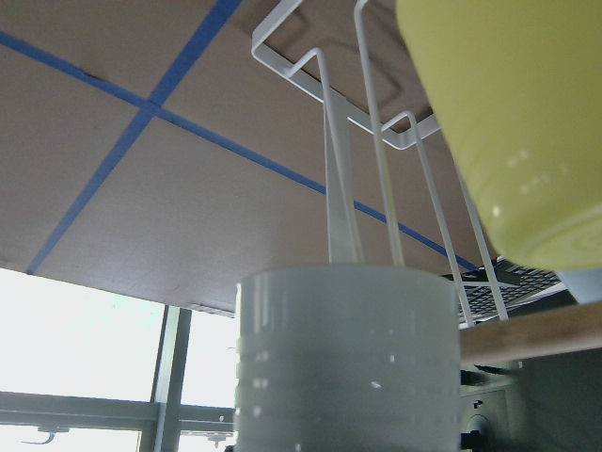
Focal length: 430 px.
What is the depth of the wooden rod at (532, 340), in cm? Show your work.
Real size ≈ 1.3 cm
Edges: (529, 315), (535, 356)
Size in pixels = √((535 - 529)² + (356 - 315)²) = 41 px
Distance from the camera = focal length × real size / size in pixels = 430 × 1.3 / 41 = 13.6 cm
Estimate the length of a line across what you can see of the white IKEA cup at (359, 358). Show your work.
Real size ≈ 5.7 cm
Edges: (239, 358), (459, 358)
Size in pixels = 459 - 239 = 220 px
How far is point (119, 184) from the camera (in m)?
0.372
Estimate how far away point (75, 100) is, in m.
0.284
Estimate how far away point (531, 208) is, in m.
0.092
